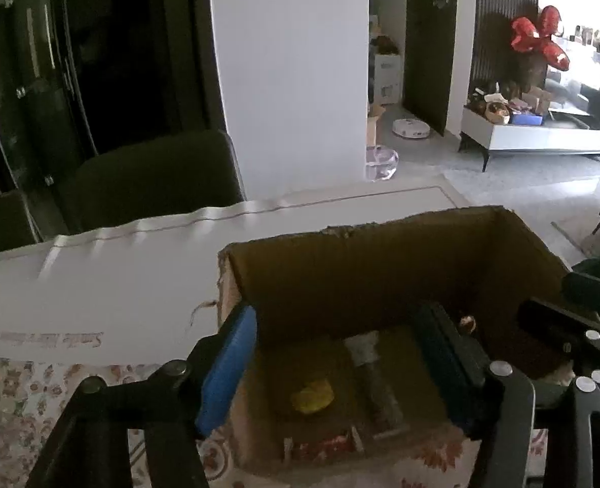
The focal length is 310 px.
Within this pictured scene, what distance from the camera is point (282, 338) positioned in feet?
0.946

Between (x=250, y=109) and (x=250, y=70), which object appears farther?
(x=250, y=109)

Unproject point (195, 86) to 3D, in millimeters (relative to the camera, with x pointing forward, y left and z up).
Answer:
(1124, 449, 636)

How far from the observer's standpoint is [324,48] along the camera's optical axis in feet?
3.329

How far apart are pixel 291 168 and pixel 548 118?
2222 mm

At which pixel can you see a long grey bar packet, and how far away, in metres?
[378, 378], 0.266 metres

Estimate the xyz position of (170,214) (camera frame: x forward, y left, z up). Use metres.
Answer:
(0.566, 0.253, 0.053)

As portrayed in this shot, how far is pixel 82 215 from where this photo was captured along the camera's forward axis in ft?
1.773

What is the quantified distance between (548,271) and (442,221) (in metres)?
0.094

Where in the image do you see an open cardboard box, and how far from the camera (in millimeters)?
(392, 258), 235 millimeters

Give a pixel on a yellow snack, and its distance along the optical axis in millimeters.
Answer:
(312, 396), 248 millimeters

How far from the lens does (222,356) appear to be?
8.8 cm

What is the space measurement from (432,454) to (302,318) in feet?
0.571

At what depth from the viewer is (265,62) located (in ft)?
3.344

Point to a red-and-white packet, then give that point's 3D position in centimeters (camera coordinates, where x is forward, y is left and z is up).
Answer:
(326, 444), at (22.4, -1.7, -17.0)

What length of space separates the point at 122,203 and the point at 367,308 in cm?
51.9

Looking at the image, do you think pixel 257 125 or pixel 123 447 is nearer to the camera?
pixel 123 447

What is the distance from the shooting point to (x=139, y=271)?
0.426m

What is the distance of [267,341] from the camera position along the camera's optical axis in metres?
0.290

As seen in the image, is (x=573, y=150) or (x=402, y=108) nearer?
(x=573, y=150)

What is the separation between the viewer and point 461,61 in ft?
6.086
